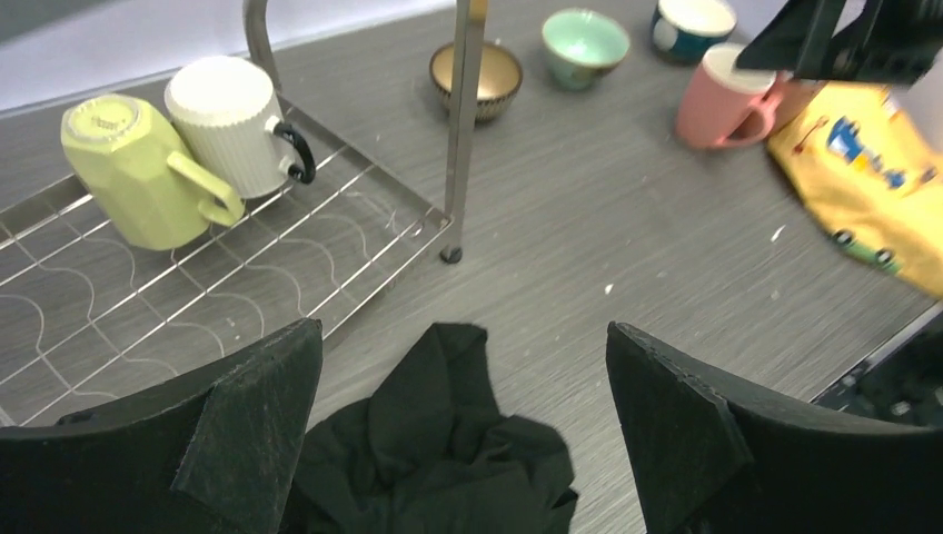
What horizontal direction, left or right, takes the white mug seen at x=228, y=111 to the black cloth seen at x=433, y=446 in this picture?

right

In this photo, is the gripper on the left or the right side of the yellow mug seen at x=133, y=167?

right

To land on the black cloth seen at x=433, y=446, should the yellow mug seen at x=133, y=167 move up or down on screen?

down

